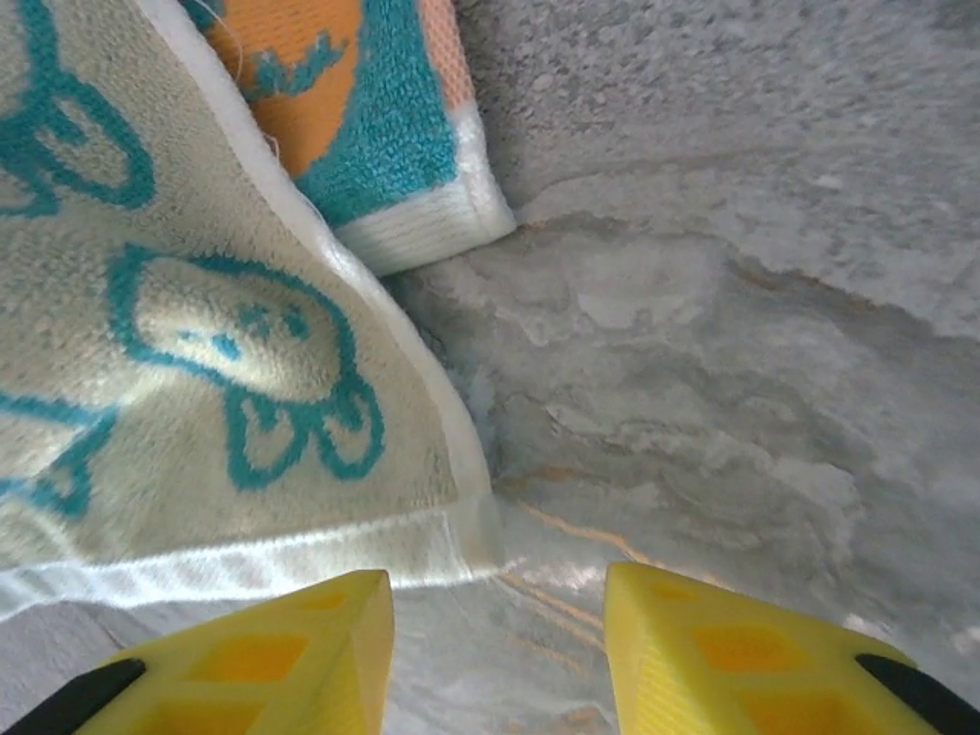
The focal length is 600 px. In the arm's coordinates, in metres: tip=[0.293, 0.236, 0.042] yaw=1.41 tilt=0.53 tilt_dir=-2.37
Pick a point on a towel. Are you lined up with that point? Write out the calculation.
Towel: pixel (356, 84)
Going straight down, the gripper lands at: (553, 532)
Offset right in the image ≈ -0.033 m
Offset up in the image ≈ 0.085 m
Image right, in the arm's axes = (cos(yaw), sin(yaw)) = (cos(1.41), sin(1.41)) = (0.160, 0.987)
Image up, in the arm's axes = (-sin(yaw), cos(yaw)) = (-0.987, 0.160)
Move = offset right * image right + offset up * image up = -0.033 * (0.160, 0.987) + 0.085 * (-0.987, 0.160) = (-0.089, -0.019) m
New position = tip + move = (0.293, 0.236) + (-0.089, -0.019) = (0.204, 0.217) m
Length of the move = sqrt((-0.089)^2 + (-0.019)^2) = 0.091 m
Lined up (within 0.02 m)? 0.091 >= 0.02, so no
